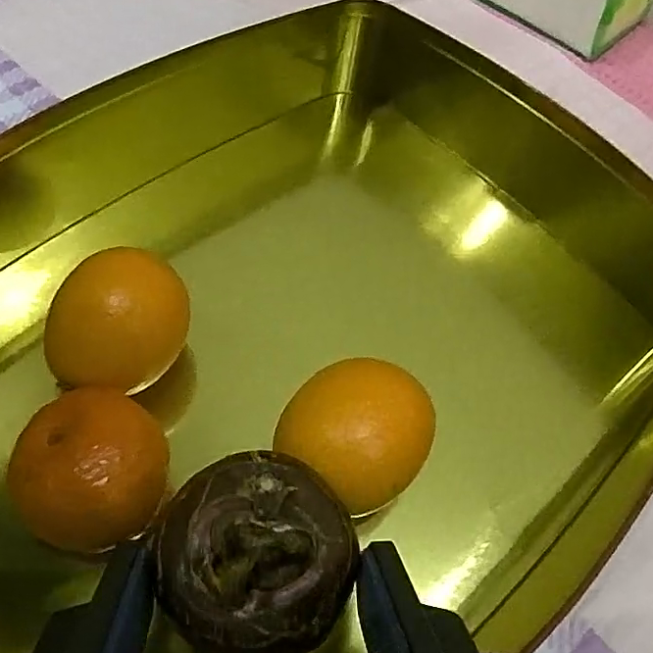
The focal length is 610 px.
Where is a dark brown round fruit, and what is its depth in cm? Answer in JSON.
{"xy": [255, 563], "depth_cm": 10.9}
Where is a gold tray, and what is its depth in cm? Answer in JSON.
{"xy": [405, 269], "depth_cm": 18.8}
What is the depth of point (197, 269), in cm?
18.6
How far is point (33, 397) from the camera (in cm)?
16.5
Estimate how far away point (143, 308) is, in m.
0.144
